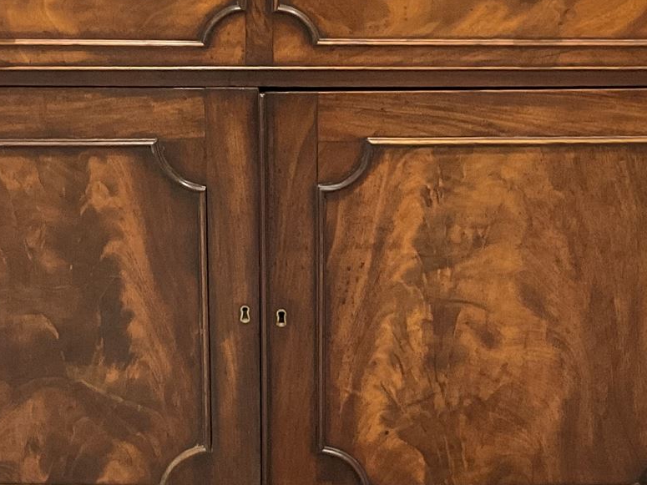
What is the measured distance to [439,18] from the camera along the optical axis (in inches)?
59.0

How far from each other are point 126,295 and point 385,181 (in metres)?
0.33

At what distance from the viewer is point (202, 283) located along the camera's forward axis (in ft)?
5.35

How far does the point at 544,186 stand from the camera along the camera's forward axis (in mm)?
1592

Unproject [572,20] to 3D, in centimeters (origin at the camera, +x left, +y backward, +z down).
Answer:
(-27, -150, -24)

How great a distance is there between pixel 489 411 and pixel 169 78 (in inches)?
22.5

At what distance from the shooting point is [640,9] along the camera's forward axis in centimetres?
150

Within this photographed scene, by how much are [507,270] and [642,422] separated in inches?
10.7

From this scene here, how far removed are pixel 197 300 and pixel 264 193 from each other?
0.16 m

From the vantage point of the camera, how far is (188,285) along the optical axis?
1.64m

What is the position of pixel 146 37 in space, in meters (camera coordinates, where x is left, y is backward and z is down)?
(0.19, -1.50, -0.22)

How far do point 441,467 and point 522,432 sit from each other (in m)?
0.11

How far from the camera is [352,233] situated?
1612mm

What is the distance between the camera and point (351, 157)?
157cm

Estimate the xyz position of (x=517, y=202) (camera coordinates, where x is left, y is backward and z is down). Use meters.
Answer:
(-0.22, -1.60, -0.05)

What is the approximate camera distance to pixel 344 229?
1609 mm

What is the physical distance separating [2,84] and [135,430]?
1.53 feet

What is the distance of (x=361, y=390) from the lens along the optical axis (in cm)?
170
